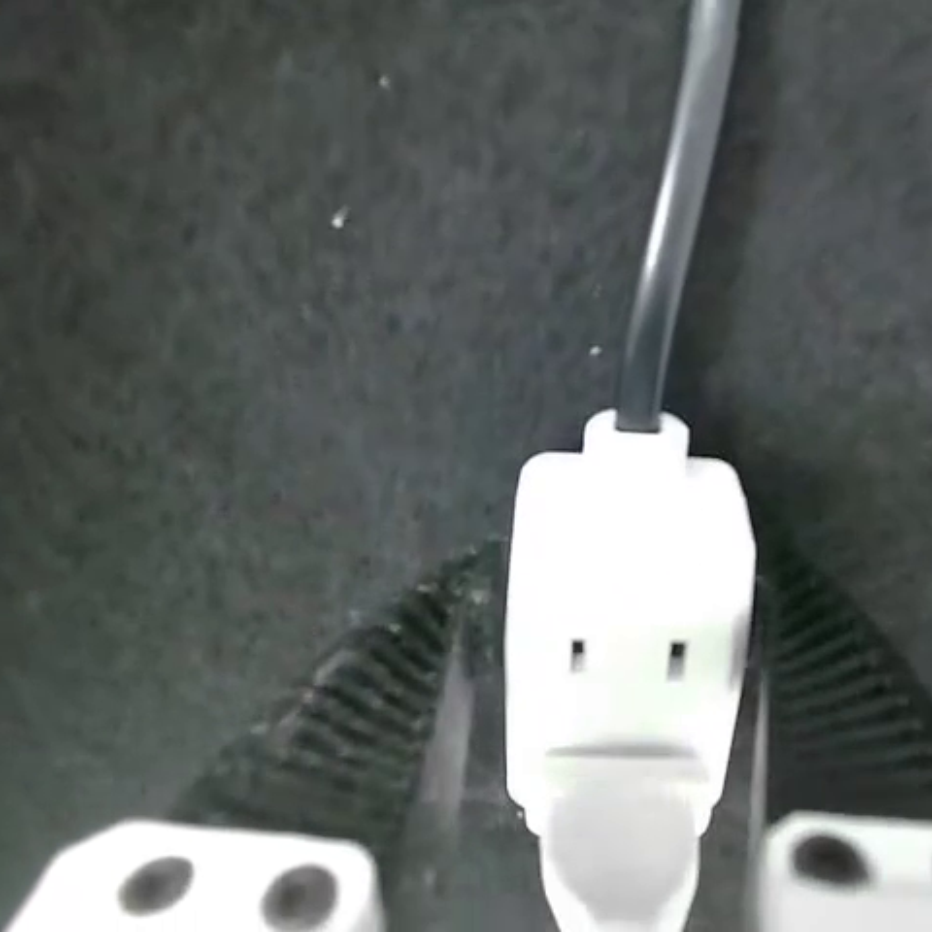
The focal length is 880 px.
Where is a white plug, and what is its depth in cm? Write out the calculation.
Position in the image: (632, 564)
Endpoints: (505, 666), (741, 681)
Size in pixels = √((741 - 505)² + (681 - 666)²) = 236 px
Physical size ≈ 2.9 cm
Distance = focal length · physical size / size in pixels = 880 · 2.9 / 236 = 10.8 cm
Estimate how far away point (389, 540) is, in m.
0.127
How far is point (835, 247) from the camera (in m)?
0.100
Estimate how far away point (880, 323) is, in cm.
10.5
